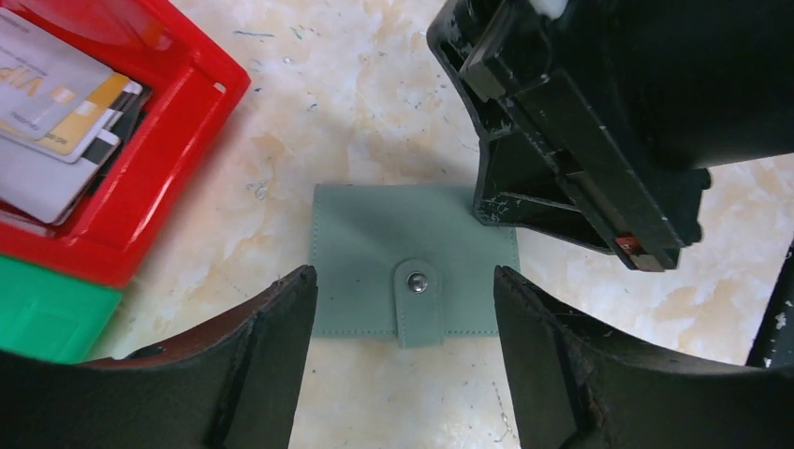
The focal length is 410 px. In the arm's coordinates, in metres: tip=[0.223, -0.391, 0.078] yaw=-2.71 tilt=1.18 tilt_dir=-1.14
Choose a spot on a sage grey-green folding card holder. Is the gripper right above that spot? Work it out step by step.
Sage grey-green folding card holder: at (406, 256)
Where the gripper would land: (403, 296)
Offset right in the picture ≈ 0.002 m
Offset up in the picture ≈ 0.020 m
Picture right, in the arm's axes = (cos(yaw), sin(yaw)) = (cos(-2.71), sin(-2.71)) = (-0.908, -0.418)
Picture up, in the arm's axes = (-sin(yaw), cos(yaw)) = (0.418, -0.908)
Move = offset right × picture right + offset up × picture up = 0.002 × (-0.908, -0.418) + 0.020 × (0.418, -0.908) = (0.007, -0.019) m
New position = tip + move = (0.223, -0.391) + (0.007, -0.019) = (0.230, -0.410) m
Length of the move = √(0.007² + (-0.019)²) = 0.02025 m
Lined up (within 0.02 m)? 0.02025 ≥ 0.02, so no
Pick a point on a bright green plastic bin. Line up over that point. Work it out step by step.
Bright green plastic bin: at (56, 308)
Where the gripper would land: (403, 296)
Offset right in the picture ≈ -0.140 m
Offset up in the picture ≈ -0.012 m
Picture right, in the arm's axes = (cos(yaw), sin(yaw)) = (cos(-2.71), sin(-2.71)) = (-0.908, -0.418)
Picture up, in the arm's axes = (-sin(yaw), cos(yaw)) = (0.418, -0.908)
Move = offset right × picture right + offset up × picture up = -0.140 × (-0.908, -0.418) + (-0.012) × (0.418, -0.908) = (0.122, 0.069) m
New position = tip + move = (0.223, -0.391) + (0.122, 0.069) = (0.345, -0.322) m
Length of the move = √(0.122² + 0.069²) = 0.140 m
Lined up before the move (within 0.02 m)? 0.140 ≥ 0.02, so no
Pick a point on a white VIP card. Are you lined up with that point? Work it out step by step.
White VIP card: at (51, 75)
Where the gripper would land: (403, 296)
Offset right in the picture ≈ -0.193 m
Offset up in the picture ≈ 0.115 m
Picture right, in the arm's axes = (cos(yaw), sin(yaw)) = (cos(-2.71), sin(-2.71)) = (-0.908, -0.418)
Picture up, in the arm's axes = (-sin(yaw), cos(yaw)) = (0.418, -0.908)
Move = offset right × picture right + offset up × picture up = -0.193 × (-0.908, -0.418) + 0.115 × (0.418, -0.908) = (0.223, -0.024) m
New position = tip + move = (0.223, -0.391) + (0.223, -0.024) = (0.446, -0.415) m
Length of the move = √(0.223² + (-0.024)²) = 0.224 m
Lined up (within 0.02 m)? 0.224 ≥ 0.02, so no
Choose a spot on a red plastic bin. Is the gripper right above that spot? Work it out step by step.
Red plastic bin: at (133, 33)
Where the gripper would land: (403, 296)
Offset right in the picture ≈ -0.133 m
Offset up in the picture ≈ 0.120 m
Picture right, in the arm's axes = (cos(yaw), sin(yaw)) = (cos(-2.71), sin(-2.71)) = (-0.908, -0.418)
Picture up, in the arm's axes = (-sin(yaw), cos(yaw)) = (0.418, -0.908)
Move = offset right × picture right + offset up × picture up = -0.133 × (-0.908, -0.418) + 0.120 × (0.418, -0.908) = (0.171, -0.053) m
New position = tip + move = (0.223, -0.391) + (0.171, -0.053) = (0.394, -0.444) m
Length of the move = √(0.171² + (-0.053)²) = 0.179 m
Lined up (within 0.02 m)? 0.179 ≥ 0.02, so no
